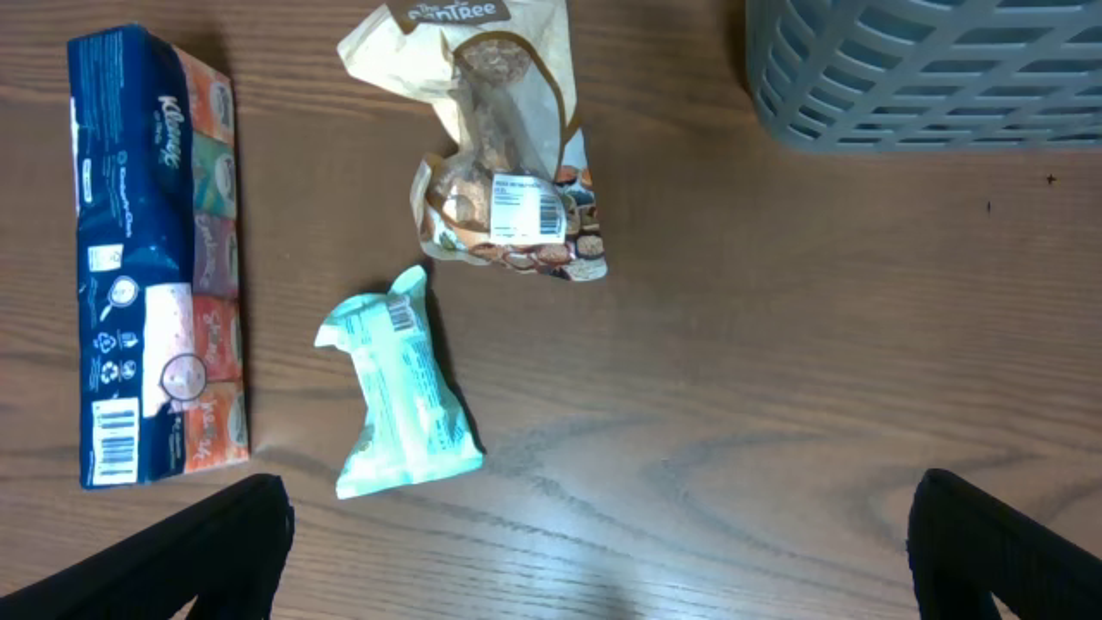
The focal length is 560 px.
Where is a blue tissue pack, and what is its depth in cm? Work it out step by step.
Location: (155, 259)
Edge pixels: (152, 34), (164, 477)
Span in pixels = √((164 − 152)² + (477 − 34)²) = 443 px
Real span ≈ 25.8 cm
Distance from the camera = focal length × real span ÷ span in pixels = 560 × 25.8 ÷ 443 = 32.6 cm
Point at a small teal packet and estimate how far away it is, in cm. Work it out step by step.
Location: (398, 388)
Edge pixels: (358, 296), (413, 482)
Span in pixels = √((413 − 358)² + (482 − 296)²) = 194 px
Real span ≈ 11.7 cm
Distance from the camera = focal length × real span ÷ span in pixels = 560 × 11.7 ÷ 194 = 33.8 cm
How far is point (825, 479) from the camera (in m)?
0.33
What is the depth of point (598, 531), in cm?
34.3
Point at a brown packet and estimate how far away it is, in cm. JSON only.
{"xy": [501, 155], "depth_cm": 32.8}
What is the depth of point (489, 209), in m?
0.33
